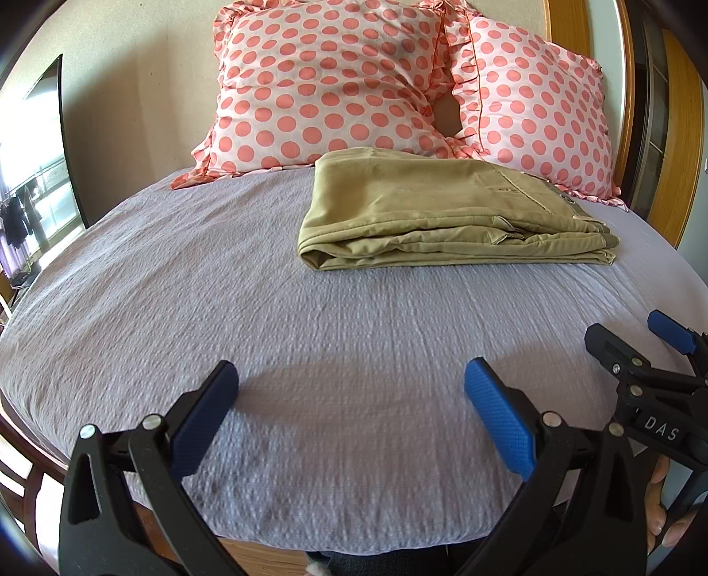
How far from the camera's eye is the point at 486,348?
12.6cm

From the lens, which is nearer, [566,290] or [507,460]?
[507,460]

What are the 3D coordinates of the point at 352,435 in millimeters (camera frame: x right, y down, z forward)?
(0, 57, 95)

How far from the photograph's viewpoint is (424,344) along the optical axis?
0.130 metres

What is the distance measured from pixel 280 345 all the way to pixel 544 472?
0.402 ft

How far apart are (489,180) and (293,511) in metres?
0.360

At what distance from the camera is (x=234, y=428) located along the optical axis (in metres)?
0.094

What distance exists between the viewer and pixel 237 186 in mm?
333

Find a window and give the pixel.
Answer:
(26, 177)

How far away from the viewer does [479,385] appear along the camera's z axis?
95 millimetres

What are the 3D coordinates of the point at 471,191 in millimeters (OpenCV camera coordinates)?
(120, -99, 246)

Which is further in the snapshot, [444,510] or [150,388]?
[150,388]

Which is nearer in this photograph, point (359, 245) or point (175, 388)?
point (175, 388)

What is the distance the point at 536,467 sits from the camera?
4.6cm

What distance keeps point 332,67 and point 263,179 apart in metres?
0.243

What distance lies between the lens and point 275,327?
5.49 inches

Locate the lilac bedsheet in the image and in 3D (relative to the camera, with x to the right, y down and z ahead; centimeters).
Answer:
(221, 288), at (-8.7, 0.0, 16.5)

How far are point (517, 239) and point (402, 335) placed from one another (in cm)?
11.7

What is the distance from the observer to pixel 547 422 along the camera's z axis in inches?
2.36
